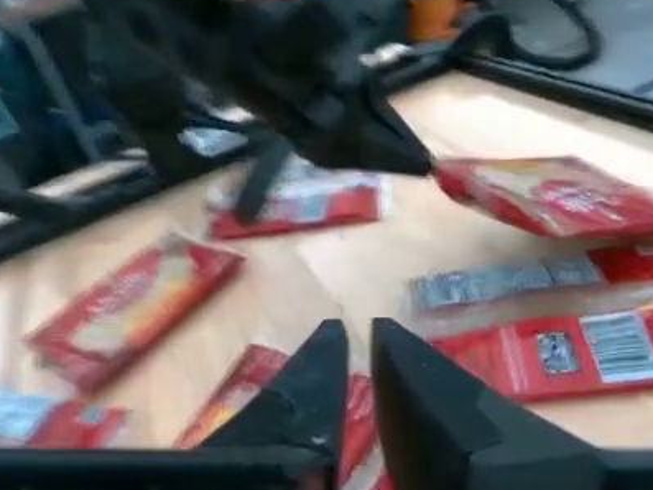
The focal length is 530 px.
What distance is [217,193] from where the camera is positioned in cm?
53.9

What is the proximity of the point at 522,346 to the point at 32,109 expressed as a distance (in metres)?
2.416

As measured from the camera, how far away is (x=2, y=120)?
203.8 cm

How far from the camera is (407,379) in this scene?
8.0cm

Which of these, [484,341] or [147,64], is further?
[147,64]

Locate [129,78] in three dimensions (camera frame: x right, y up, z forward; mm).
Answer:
(-190, 160, 504)

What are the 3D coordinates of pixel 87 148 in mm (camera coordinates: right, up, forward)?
(-1089, 438, 2384)

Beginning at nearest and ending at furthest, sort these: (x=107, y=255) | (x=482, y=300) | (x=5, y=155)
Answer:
1. (x=482, y=300)
2. (x=107, y=255)
3. (x=5, y=155)

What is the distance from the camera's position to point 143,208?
0.556m

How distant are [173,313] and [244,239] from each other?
0.339ft

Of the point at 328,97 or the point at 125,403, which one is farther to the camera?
the point at 125,403

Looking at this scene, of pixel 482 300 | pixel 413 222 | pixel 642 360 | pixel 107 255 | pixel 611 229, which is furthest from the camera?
pixel 107 255

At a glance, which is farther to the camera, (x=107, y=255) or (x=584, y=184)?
(x=107, y=255)

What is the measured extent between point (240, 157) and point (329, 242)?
8.52 inches

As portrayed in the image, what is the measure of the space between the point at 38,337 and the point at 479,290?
313 millimetres

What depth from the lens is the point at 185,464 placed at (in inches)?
1.36

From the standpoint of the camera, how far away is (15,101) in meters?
2.117

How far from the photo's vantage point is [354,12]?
291 mm

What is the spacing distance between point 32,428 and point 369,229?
10.63 inches

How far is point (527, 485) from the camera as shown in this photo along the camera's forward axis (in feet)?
0.156

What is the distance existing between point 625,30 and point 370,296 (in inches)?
118.90

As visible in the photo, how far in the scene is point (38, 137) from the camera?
2.218m

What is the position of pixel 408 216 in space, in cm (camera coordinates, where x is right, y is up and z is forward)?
(6.5, 2.3, 42.8)
